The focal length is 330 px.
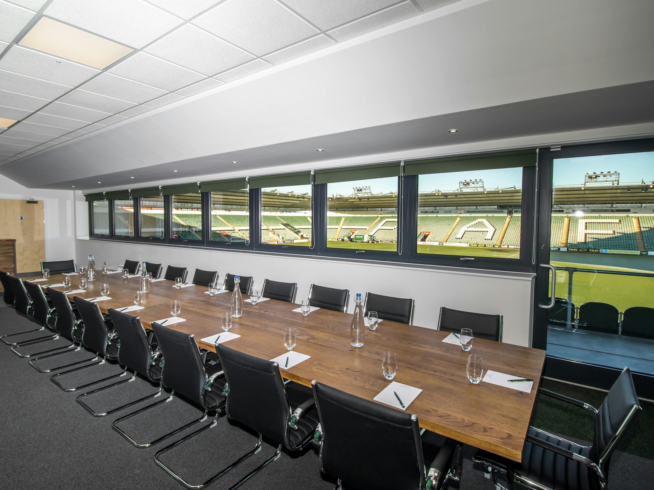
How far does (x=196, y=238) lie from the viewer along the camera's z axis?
716 centimetres

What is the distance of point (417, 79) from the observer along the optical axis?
2.55 m

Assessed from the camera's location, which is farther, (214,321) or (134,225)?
(134,225)

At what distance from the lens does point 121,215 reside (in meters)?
8.97

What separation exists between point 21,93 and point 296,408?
4435 mm

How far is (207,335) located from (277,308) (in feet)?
2.94

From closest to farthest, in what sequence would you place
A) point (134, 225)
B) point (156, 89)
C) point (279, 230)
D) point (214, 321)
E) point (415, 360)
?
1. point (415, 360)
2. point (214, 321)
3. point (156, 89)
4. point (279, 230)
5. point (134, 225)

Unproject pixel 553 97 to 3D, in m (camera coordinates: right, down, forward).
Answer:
(1.57, -1.03, 2.30)

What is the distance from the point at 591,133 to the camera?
3.10 m

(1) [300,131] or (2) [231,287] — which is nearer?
(1) [300,131]

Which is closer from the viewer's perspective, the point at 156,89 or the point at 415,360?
the point at 415,360

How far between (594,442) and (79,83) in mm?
4950

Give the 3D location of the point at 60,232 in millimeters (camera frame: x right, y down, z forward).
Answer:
(-7833, -363, 9513)

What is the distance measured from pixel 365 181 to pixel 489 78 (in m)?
2.53

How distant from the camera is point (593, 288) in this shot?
3.43 meters

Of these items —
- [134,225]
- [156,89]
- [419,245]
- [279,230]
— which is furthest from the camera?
[134,225]

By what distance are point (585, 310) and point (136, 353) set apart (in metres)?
4.36

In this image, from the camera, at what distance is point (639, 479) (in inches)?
84.4

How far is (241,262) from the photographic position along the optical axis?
19.6 ft

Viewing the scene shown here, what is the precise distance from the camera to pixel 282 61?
2898mm

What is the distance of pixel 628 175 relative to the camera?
3143 millimetres

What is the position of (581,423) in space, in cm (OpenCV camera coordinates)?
(212, 149, 276)

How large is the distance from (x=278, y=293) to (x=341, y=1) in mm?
2877
